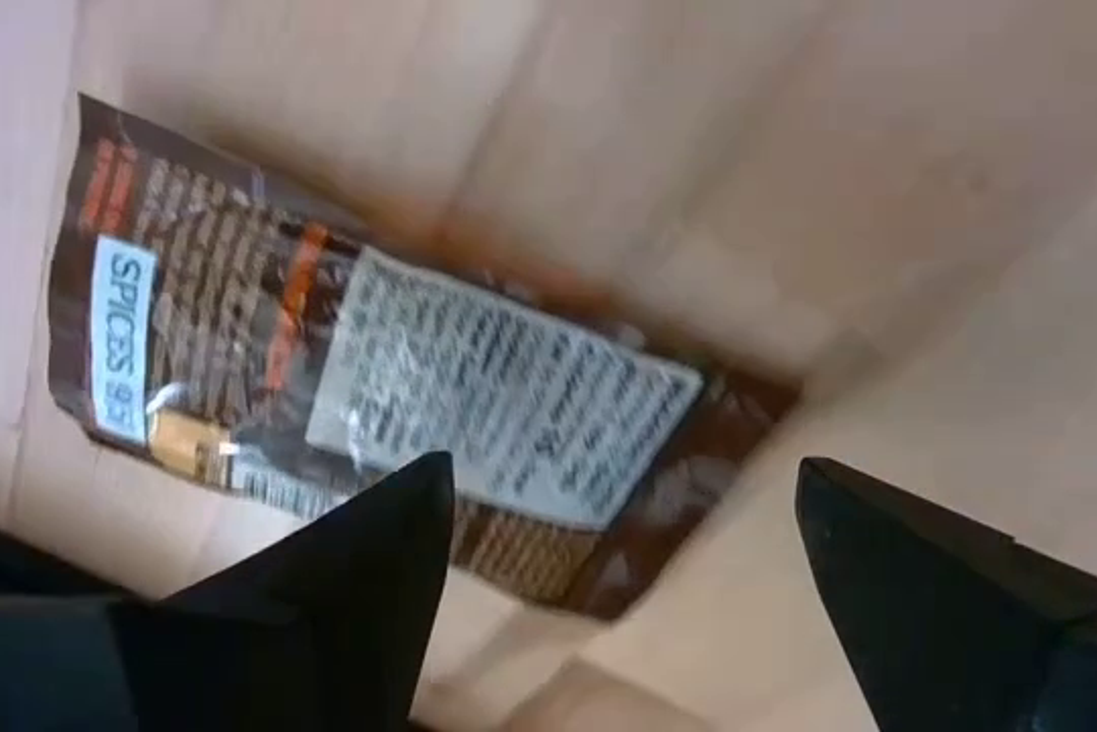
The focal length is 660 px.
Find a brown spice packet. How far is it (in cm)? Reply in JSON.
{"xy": [382, 397], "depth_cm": 13.3}
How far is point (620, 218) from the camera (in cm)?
10.7
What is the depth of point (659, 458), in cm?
13.1
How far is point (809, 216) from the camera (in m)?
0.102
